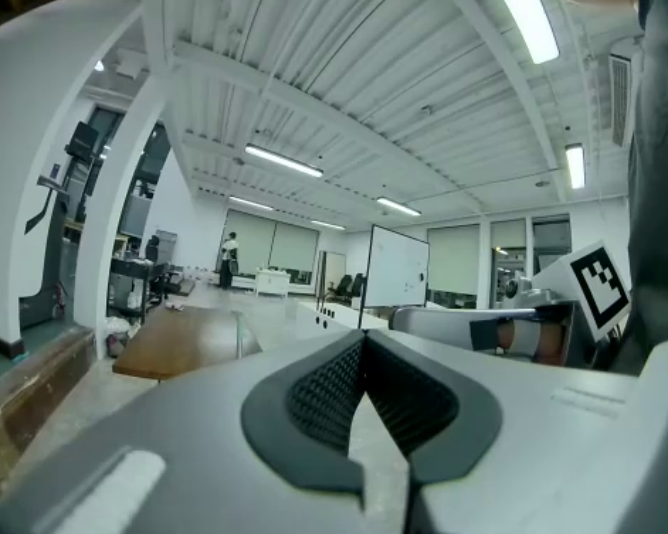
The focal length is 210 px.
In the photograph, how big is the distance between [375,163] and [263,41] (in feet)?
7.456

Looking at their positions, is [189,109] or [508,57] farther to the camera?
[189,109]

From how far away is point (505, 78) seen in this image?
0.985 m

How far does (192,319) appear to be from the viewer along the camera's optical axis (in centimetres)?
123.5

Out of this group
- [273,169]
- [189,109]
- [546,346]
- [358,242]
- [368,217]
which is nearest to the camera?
[546,346]

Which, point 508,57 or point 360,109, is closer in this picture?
point 508,57

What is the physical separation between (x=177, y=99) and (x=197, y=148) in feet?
3.788

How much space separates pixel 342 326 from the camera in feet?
8.169

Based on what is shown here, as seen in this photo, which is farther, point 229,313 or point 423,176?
point 423,176

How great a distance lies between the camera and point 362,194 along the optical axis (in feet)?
14.525

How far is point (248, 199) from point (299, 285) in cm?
271.9

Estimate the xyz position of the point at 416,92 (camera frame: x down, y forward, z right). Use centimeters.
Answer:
(-162.0, 148.3, 74.5)

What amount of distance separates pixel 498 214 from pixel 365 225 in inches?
126.21

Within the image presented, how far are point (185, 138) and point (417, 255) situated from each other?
4.030m

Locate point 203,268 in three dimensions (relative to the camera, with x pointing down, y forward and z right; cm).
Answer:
(14.3, 570.6, -366.7)

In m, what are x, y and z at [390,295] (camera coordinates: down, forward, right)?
(0.338, 2.412, 0.641)

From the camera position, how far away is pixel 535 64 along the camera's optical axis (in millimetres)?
719

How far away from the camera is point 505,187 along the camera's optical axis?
268.1 cm

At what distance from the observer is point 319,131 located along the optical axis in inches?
94.54

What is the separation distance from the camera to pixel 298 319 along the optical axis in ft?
11.190

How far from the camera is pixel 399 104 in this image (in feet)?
5.512

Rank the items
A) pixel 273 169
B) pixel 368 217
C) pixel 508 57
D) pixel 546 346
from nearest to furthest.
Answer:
pixel 546 346, pixel 508 57, pixel 273 169, pixel 368 217

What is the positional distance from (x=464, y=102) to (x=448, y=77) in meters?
0.352
